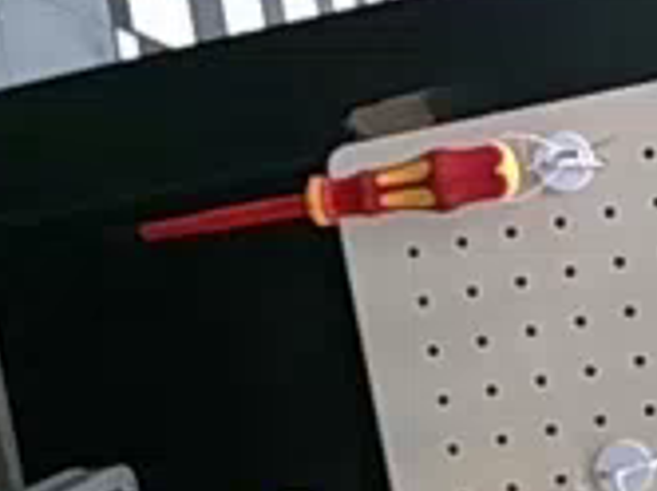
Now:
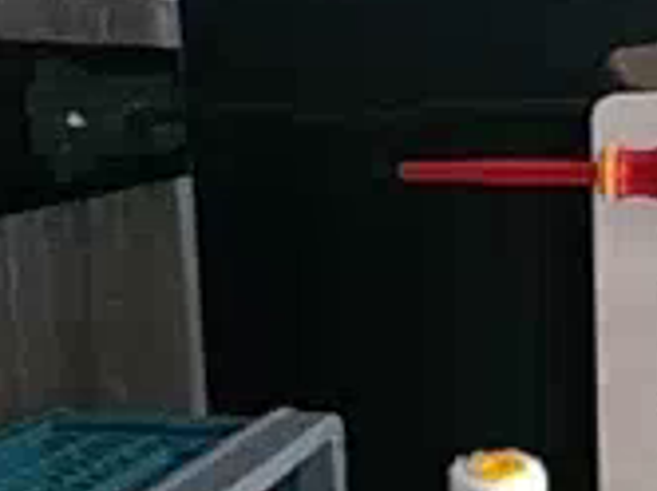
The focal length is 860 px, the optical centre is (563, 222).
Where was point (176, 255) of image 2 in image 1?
out of view
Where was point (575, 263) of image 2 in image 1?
[349, 302]
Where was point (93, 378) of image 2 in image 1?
out of view
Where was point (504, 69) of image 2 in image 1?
[259, 144]
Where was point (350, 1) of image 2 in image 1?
[112, 109]
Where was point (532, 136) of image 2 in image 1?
hidden
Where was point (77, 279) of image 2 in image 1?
out of view
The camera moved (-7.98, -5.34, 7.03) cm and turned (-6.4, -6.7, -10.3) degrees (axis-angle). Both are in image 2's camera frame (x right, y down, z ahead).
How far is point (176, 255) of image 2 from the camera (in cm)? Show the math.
Match in image 1: out of view, so can't triangulate
Estimated depth ≈ 53.6 cm
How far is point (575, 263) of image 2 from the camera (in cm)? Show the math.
Match in image 1: (349, 302)
Lens distortion: small
Corrected for the turn = (349, 302) rotated by (6.4, 6.7, 10.3) degrees = (451, 176)
Disparity in x = 451 - 575 = -124 px
Pixels from centre = 451 - 563 = -112 px
Depth = (focal length × move right - pixels from centre × move ahead) / disparity = (860 × (-7.98) - (-112) × 7.03) / (-124) = (-6862.8 - (-787.36)) / (-124) = -6075.44 / (-124) = 49.0 cm
